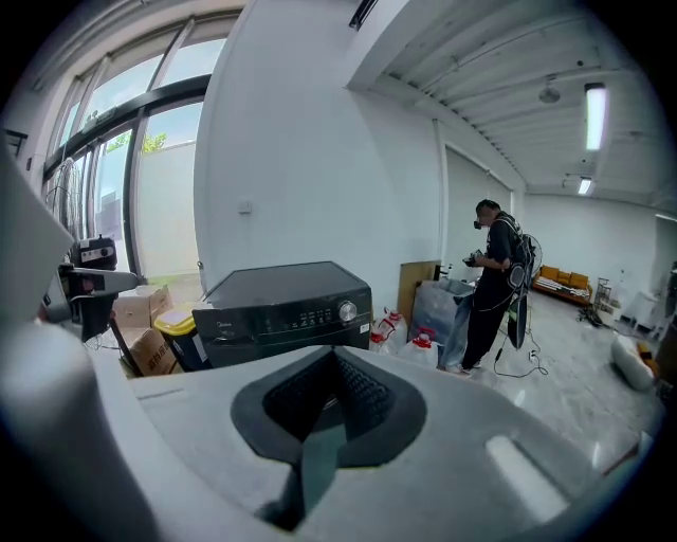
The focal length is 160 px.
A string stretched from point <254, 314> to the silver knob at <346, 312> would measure 28.0 centimeters.
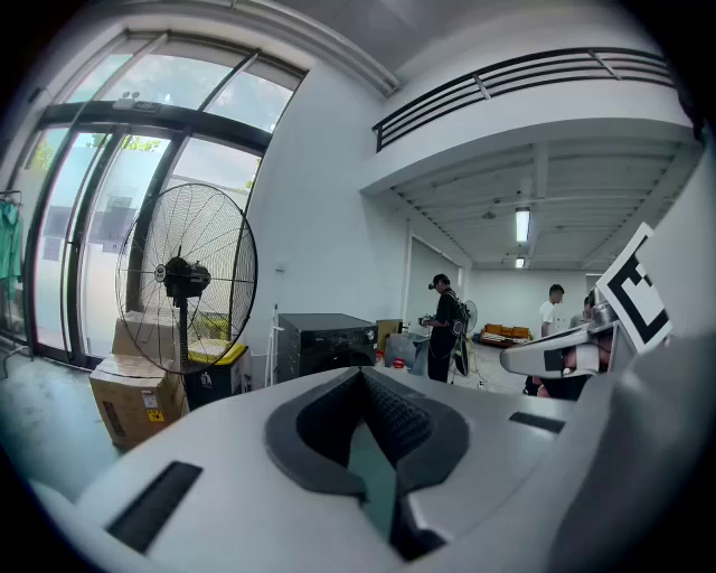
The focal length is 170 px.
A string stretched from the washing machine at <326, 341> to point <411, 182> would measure 222.2 centimeters.
